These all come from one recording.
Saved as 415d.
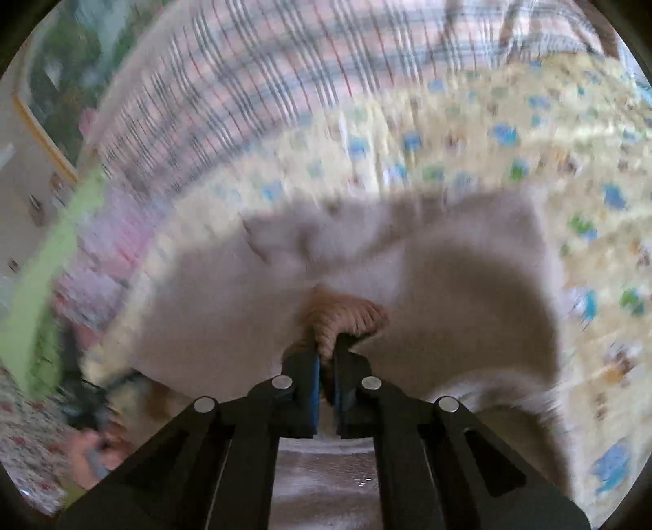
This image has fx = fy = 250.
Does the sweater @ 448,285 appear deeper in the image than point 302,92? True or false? false
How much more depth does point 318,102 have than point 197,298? 0.096 meters
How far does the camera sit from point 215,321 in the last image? 0.240 meters
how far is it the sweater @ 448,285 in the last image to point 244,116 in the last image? 0.466 meters
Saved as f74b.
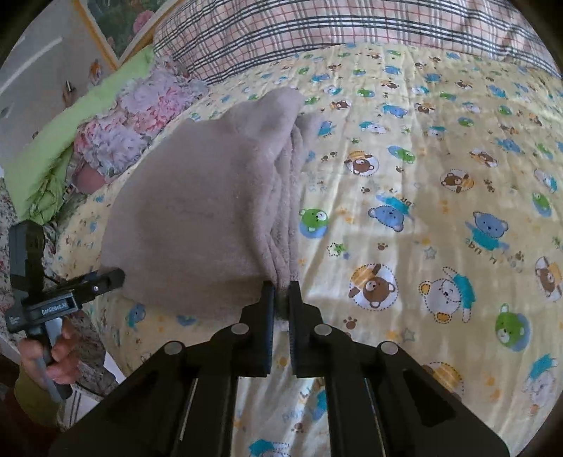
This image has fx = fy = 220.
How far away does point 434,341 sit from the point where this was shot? 0.081 meters
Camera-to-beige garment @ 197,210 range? 0.142 meters
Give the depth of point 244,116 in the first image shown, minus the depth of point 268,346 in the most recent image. 0.335 meters
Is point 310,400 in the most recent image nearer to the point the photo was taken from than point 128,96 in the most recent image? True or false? true
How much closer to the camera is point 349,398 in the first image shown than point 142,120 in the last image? 0.411 meters
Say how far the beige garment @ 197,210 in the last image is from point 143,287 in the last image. 0.083 meters
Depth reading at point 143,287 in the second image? 0.151 meters
